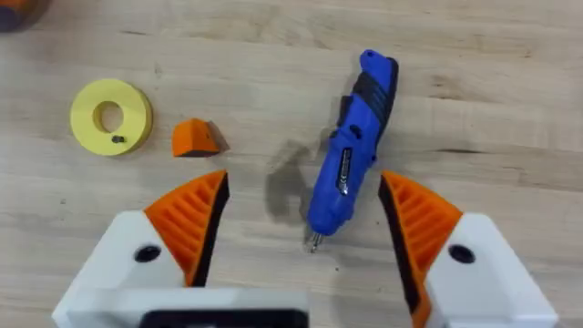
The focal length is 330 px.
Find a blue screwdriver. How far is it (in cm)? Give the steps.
Pixel: (365, 106)
Endpoints: (325, 235), (382, 55)
Apparent size = √((382 − 325)² + (235 − 55)²) = 189 px
True size ≈ 20.0 cm
Depth = focal length × true size ÷ apparent size = 330 × 20.0 ÷ 189 = 34.9 cm
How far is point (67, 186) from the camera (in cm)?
40.1
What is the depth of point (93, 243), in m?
0.400
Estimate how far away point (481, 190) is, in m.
0.385
